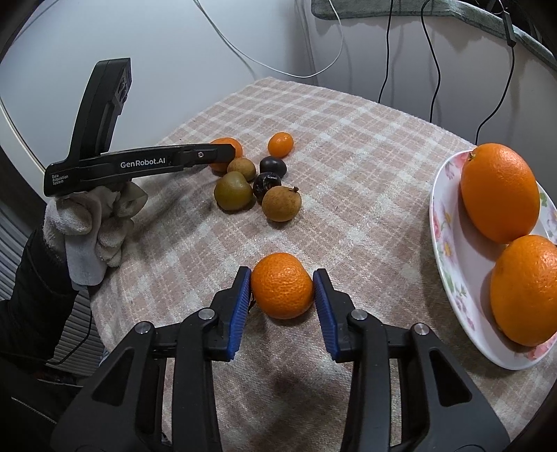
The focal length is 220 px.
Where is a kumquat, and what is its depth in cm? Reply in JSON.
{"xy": [280, 144], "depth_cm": 20.6}
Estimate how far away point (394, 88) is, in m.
0.35
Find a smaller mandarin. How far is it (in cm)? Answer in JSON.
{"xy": [282, 285], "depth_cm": 10.3}
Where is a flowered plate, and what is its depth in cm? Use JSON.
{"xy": [449, 243], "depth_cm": 10.1}
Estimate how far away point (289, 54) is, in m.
0.40
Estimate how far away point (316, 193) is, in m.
0.18
